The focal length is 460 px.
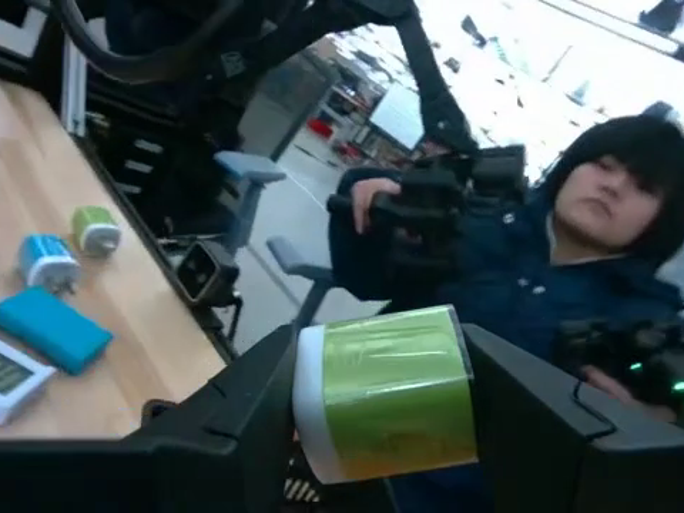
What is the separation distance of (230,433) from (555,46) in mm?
3690

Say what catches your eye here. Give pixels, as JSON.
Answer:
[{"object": "person", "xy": [592, 244]}]

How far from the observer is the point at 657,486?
1.90 inches

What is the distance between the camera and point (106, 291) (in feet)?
1.198

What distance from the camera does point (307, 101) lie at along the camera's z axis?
4.162ft

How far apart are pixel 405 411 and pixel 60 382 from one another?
0.264 m

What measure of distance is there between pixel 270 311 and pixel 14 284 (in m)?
1.964

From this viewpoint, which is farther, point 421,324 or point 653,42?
point 653,42

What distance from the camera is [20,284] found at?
319 mm

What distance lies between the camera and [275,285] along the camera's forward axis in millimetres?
2541

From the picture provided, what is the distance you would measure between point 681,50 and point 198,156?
321.4 cm

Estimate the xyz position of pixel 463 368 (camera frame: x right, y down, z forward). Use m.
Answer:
(0.023, 0.021, 0.088)

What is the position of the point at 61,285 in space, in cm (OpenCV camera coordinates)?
(-20.0, 2.1, 32.6)

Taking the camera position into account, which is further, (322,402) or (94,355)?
(94,355)

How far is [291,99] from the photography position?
1228 millimetres

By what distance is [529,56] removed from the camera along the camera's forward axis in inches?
126.48

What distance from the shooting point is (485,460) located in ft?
0.293

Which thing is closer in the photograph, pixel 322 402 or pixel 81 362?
pixel 322 402
